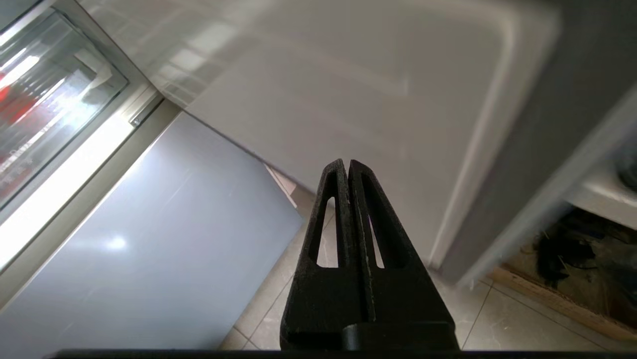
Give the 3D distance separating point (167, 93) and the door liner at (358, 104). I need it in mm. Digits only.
451
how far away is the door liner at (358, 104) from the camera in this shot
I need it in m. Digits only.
0.239
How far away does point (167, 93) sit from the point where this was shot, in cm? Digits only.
56.5
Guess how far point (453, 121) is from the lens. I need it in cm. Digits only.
19.9
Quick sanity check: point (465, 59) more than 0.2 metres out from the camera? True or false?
False.
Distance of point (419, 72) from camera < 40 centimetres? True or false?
True.
